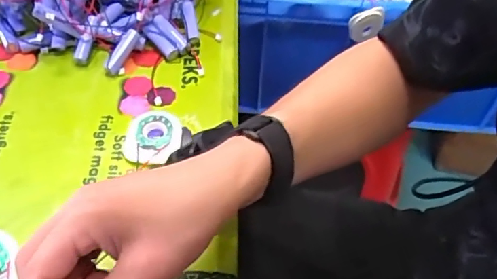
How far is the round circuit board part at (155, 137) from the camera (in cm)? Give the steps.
Endpoints: (124, 139), (181, 139)
Actual span ≈ 5.1 cm
Span in the image = 181 − 124 = 57 px
Focal length ≈ 490 px
Depth = focal length × actual span ÷ span in the image = 490 × 5.1 ÷ 57 = 43.8 cm
